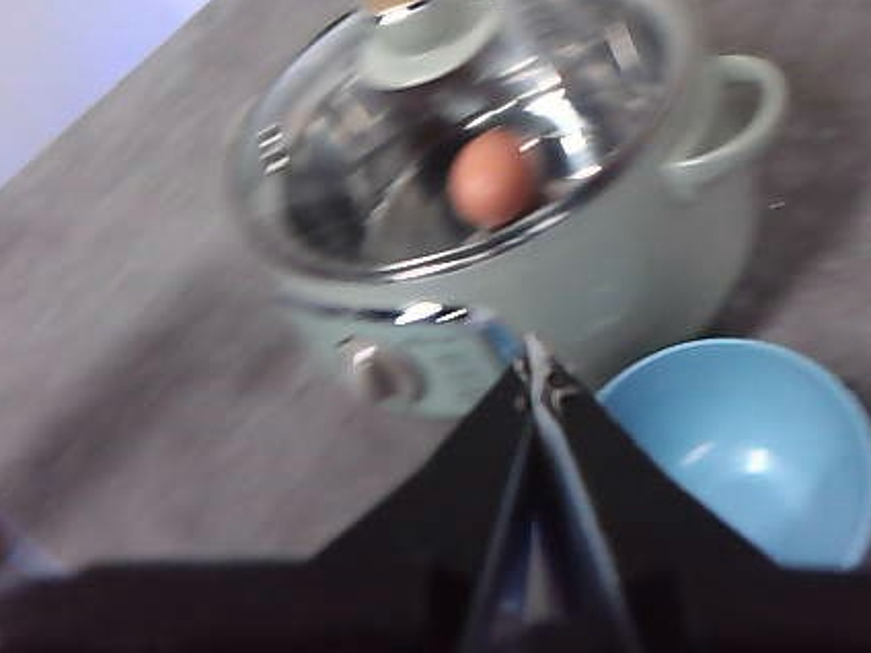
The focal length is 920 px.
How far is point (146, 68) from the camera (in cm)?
92.2
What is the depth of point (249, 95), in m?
0.81
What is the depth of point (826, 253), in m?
0.47
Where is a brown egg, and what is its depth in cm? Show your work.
Location: (491, 173)
Edges: (451, 200), (530, 161)
Size in pixels = sqrt((530 - 451)**2 + (200 - 161)**2) = 88 px
Physical size ~ 4.6 cm
Depth = focal length * physical size / size in pixels = 920 * 4.6 / 88 = 48.1 cm
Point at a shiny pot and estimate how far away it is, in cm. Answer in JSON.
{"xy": [559, 46], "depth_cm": 51.0}
